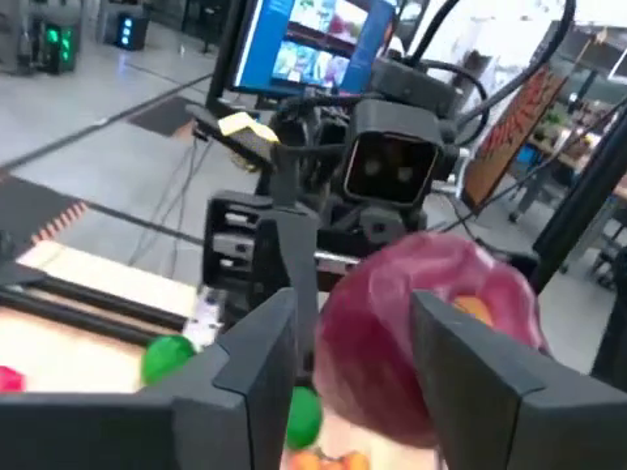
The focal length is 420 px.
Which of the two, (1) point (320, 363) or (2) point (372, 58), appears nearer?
(1) point (320, 363)

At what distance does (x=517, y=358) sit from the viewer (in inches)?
2.68

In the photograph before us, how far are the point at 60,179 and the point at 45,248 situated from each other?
2.040 meters

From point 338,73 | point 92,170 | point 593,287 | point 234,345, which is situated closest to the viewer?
point 234,345

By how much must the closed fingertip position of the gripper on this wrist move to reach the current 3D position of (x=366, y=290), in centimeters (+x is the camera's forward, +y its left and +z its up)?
(1.3, -0.6, 0.4)

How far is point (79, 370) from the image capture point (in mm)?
571

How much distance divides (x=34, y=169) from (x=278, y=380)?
115.53 inches

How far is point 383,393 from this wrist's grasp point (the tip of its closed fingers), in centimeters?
2.6

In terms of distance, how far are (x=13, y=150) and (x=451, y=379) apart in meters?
3.153

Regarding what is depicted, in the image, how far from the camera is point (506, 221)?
5.000m

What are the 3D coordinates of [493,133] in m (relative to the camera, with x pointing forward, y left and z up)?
(4.714, -2.002, 1.128)

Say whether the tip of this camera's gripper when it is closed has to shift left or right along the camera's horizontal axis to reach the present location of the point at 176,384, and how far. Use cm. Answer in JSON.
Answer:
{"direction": "left", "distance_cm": 2.9}

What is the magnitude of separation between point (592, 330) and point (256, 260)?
12.916ft

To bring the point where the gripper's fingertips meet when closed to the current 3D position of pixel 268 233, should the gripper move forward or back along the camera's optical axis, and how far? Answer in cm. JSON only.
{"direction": "forward", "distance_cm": 10.0}

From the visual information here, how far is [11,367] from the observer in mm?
539

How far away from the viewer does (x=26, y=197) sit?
221.9 centimetres

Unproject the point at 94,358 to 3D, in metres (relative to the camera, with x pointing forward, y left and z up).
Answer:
(0.596, 0.312, -0.176)

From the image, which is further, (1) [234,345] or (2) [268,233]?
(2) [268,233]

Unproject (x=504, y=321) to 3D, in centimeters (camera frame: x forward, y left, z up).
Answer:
(11.9, -5.4, -2.5)

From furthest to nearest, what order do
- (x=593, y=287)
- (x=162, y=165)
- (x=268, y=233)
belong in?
1. (x=593, y=287)
2. (x=162, y=165)
3. (x=268, y=233)

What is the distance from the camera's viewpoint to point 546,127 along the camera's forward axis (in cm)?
511.6

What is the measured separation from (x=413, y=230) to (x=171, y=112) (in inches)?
174.83

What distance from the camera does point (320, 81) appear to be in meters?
1.432

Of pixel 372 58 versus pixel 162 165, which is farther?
pixel 162 165

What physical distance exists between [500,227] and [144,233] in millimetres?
3849

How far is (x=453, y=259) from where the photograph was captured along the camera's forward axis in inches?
4.93

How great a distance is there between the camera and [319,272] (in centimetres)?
23.7
